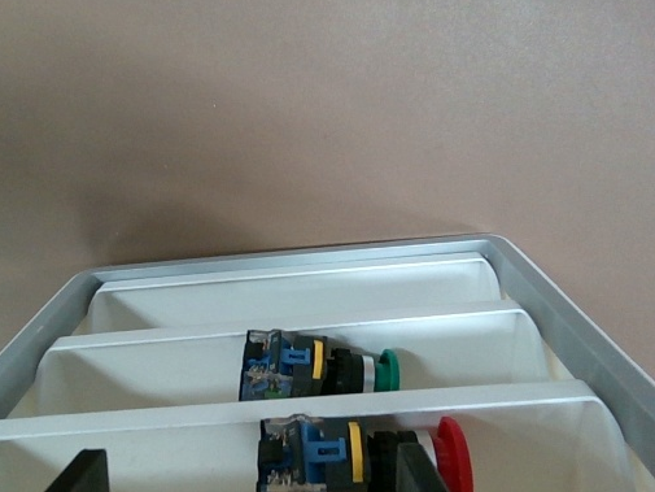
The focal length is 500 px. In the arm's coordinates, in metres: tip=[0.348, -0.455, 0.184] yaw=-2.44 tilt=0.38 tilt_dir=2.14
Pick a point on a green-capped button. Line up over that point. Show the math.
Green-capped button: at (315, 368)
Going straight down, the gripper lands at: (255, 459)
Gap right in the picture ≈ 0.020 m
Gap up in the picture ≈ -0.020 m (measured in the arm's xy plane; from this camera angle, the point appears above the landing spot)
Picture right, in the arm's axes = (cos(yaw), sin(yaw)) = (cos(-2.44), sin(-2.44)) = (-0.764, -0.645)
Picture up, in the arm's axes = (-sin(yaw), cos(yaw)) = (0.645, -0.764)
Move = gap right × picture right + gap up × picture up = 0.020 × (-0.764, -0.645) + (-0.020) × (0.645, -0.764) = (-0.028, 0.002) m
Goal = tip + move = (0.348, -0.455) + (-0.028, 0.002) = (0.320, -0.453) m
Length of the move = √((-0.028)² + 0.002²) = 0.028 m
Lined up before moving (within 0.02 m)? 0.028 ≥ 0.02, so no
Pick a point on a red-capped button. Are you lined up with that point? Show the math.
Red-capped button: at (367, 473)
Going straight down, the gripper lands at: (255, 459)
Gap right in the picture ≈ 0.037 m
Gap up in the picture ≈ -0.013 m
Picture right, in the arm's axes = (cos(yaw), sin(yaw)) = (cos(-2.44), sin(-2.44)) = (-0.764, -0.645)
Picture up, in the arm's axes = (-sin(yaw), cos(yaw)) = (0.645, -0.764)
Move = gap right × picture right + gap up × picture up = 0.037 × (-0.764, -0.645) + (-0.013) × (0.645, -0.764) = (-0.037, -0.014) m
Goal = tip + move = (0.348, -0.455) + (-0.037, -0.014) = (0.311, -0.469) m
Length of the move = √((-0.037)² + (-0.014)²) = 0.040 m
Lined up (within 0.02 m)? 0.040 ≥ 0.02, so no
